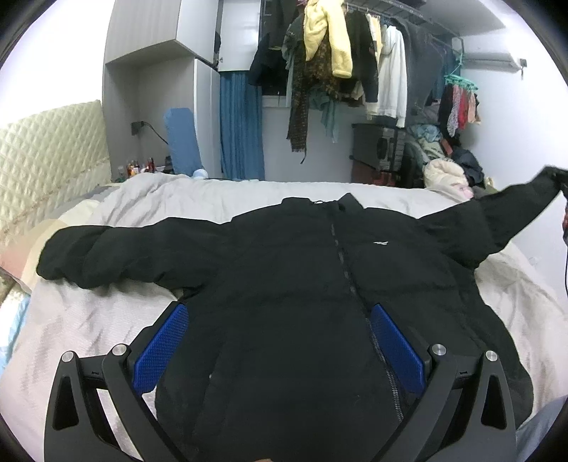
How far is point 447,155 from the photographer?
1408 millimetres

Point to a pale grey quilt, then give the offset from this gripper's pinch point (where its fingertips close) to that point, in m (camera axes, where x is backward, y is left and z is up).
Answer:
(107, 313), offset (-0.151, 0.303, -0.097)

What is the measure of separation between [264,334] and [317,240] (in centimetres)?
24.6

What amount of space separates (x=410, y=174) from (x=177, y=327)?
2.024 metres

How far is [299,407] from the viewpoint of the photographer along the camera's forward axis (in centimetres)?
16.5

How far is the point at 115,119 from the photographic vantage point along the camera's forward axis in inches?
33.30

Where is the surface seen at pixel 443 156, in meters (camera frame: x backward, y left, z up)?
(-1.414, -1.449, 0.715)

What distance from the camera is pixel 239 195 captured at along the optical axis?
0.752 meters

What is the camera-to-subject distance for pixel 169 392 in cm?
17.9

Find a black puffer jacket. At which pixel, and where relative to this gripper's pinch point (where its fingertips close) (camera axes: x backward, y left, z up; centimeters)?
[302, 270], offset (-23.5, -4.0, -1.9)

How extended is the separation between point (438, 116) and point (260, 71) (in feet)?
5.107

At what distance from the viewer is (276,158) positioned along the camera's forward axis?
2.161 metres

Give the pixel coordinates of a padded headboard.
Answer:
[46,149]

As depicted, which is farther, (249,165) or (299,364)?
(249,165)

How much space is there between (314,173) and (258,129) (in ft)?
2.553

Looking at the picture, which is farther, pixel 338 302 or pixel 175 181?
pixel 175 181

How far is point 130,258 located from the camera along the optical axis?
0.322 metres

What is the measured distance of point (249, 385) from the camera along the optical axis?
0.191 meters

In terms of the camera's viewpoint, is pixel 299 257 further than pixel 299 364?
Yes

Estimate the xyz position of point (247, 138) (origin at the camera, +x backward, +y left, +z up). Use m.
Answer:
(-1.916, 0.295, 0.954)
